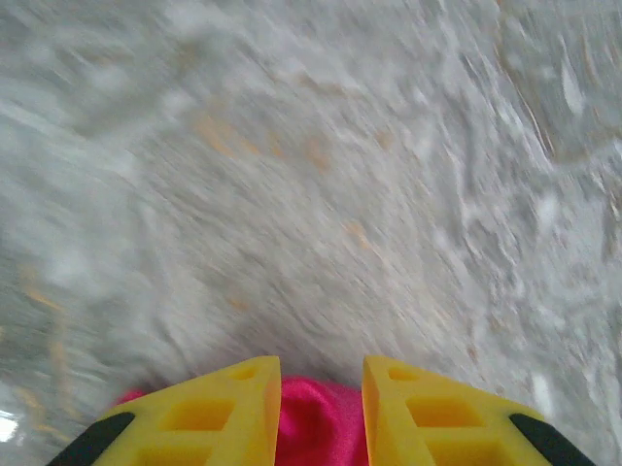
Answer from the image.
Q1. Work out whether pixel (x=377, y=435) or pixel (x=84, y=341) is the more distant one.
A1. pixel (x=84, y=341)

Q2. Would pixel (x=502, y=51) be more than 460 millimetres from the camera in this shot? True or false?
A2. false

Q3. How far is pixel (x=377, y=435) to pixel (x=150, y=140)? I need it in millimetres. Roughly is fine. Just the number.
A3. 130

Q4. When you look at this photo, can you tell me which of the two, pixel (x=456, y=402) or pixel (x=1, y=156), is positioned farther away from the camera that took it?
A4. pixel (x=1, y=156)

Q5. What's the depth of pixel (x=150, y=140) in this frame? I need it in millimetres. Roughly is fine. Just the number.
A5. 148

Q6. Find the depth of pixel (x=541, y=328). I need it in millimetres. Roughly is fine. Just the number.
A6. 223

Q7. What's the length of the vector from pixel (x=502, y=51) to pixel (x=456, y=402)? I need it in millimetres. Roughly is fine. Just the number.
A7. 190

